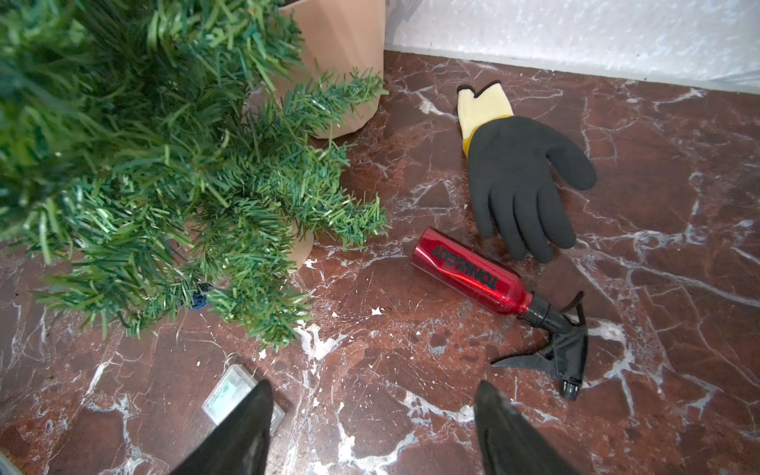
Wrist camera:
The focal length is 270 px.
how much do we shift the wrist sideways to center the fingers on the glove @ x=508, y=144
[cm]
Answer: 16.6 to the right
i need the depth for the glove
[cm]
Answer: 32.9
How much should the hand move up or down, in its own frame, to line up with the glove (cm)?
Answer: 3.9 up
